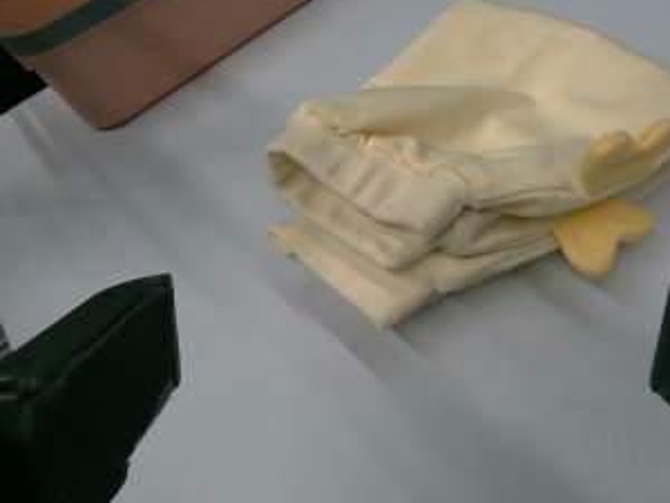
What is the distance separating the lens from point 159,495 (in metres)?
0.216

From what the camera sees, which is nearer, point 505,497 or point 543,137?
point 505,497

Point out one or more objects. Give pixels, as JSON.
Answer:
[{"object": "garment", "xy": [474, 153]}]

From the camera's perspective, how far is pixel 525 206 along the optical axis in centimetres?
19.1

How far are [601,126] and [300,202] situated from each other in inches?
5.87

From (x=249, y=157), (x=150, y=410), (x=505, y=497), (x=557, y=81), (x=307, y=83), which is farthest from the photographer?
(x=307, y=83)

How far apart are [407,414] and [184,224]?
0.190 metres

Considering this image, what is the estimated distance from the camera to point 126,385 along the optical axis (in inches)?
2.58

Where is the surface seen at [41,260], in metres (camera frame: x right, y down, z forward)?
(-0.194, 0.006, 0.333)

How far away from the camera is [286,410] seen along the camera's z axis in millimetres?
221

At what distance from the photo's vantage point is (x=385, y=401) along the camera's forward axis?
210 millimetres

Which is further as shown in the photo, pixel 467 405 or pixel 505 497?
pixel 467 405

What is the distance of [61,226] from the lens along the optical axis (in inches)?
13.68

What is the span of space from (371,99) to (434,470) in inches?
6.42

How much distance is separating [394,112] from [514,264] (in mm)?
88

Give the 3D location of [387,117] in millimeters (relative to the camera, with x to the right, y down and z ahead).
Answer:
(25, -62, 224)

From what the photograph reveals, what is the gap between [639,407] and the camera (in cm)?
17.7

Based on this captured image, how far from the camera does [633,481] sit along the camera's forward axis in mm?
165
